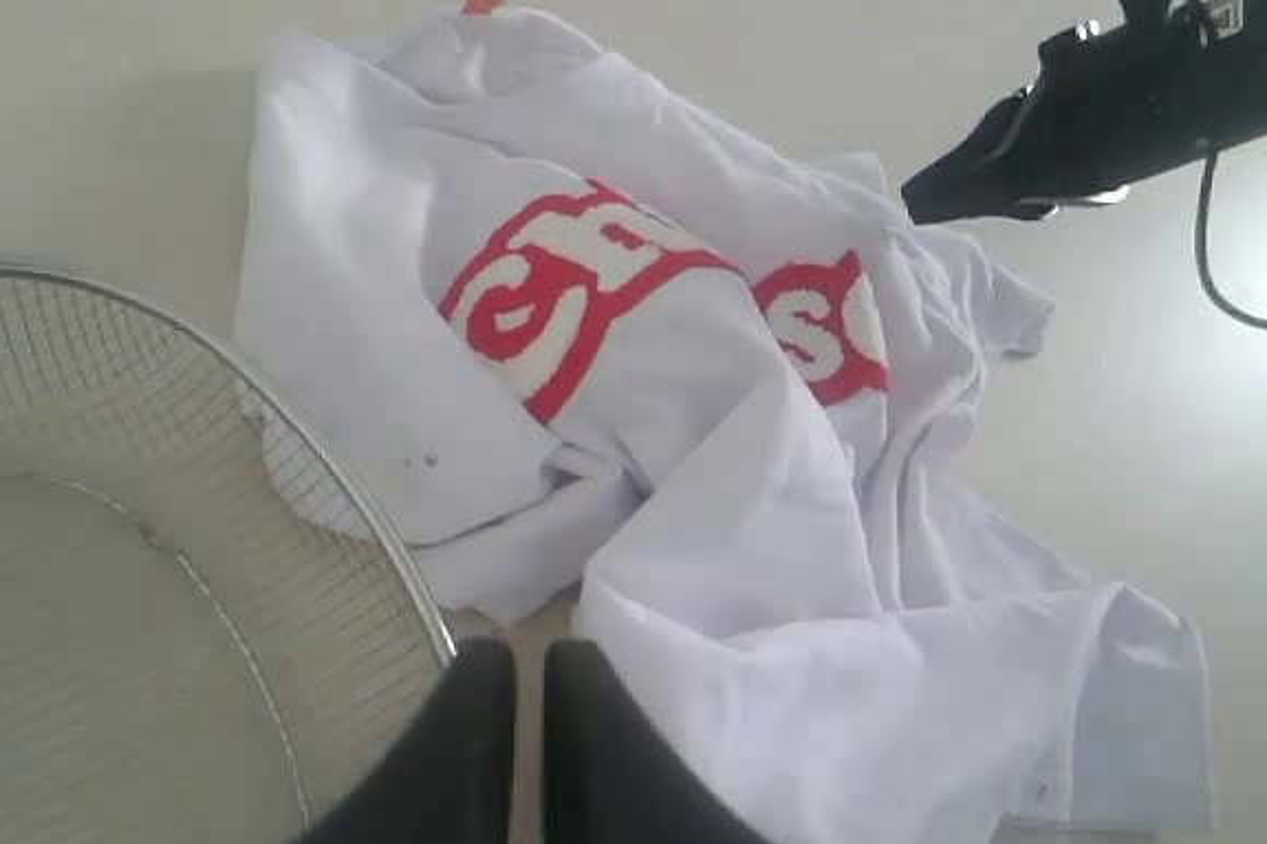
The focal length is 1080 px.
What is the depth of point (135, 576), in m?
0.379
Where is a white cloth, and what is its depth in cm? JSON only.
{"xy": [545, 296], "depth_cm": 42.0}
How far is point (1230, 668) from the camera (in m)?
0.548
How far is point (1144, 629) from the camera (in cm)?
52.9
